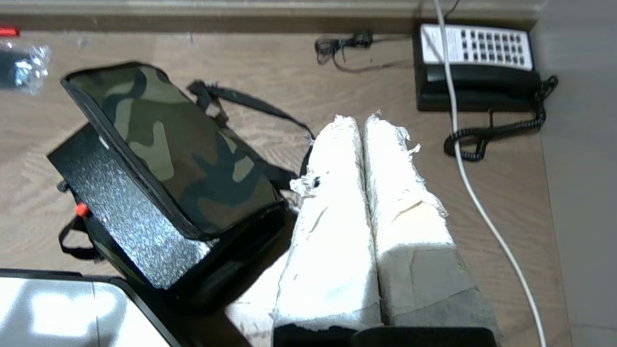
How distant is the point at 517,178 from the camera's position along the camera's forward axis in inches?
27.10

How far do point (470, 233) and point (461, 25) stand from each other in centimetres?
36.8

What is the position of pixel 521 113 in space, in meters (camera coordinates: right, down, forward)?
(0.379, -0.107, 0.711)

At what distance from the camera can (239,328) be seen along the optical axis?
650mm

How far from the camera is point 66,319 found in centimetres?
41.9

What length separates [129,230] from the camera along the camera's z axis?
1.803 feet

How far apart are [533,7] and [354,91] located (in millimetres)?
349

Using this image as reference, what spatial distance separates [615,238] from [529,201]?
0.167 meters

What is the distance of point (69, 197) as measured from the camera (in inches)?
28.83

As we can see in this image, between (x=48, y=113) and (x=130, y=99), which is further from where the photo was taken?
(x=48, y=113)

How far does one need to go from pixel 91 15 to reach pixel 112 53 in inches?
2.93

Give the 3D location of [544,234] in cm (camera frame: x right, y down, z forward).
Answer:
(38.5, 10.0, 65.9)

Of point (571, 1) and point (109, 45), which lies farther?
point (109, 45)

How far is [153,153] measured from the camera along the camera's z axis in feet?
1.752

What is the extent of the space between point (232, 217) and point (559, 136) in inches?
20.82

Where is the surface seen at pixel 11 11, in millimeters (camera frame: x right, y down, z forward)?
(-556, -303, 779)

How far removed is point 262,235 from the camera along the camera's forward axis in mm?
594

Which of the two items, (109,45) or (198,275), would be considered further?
(109,45)

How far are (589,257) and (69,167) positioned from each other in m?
0.738

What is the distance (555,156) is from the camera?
2.162 feet

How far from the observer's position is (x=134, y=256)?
0.542 metres
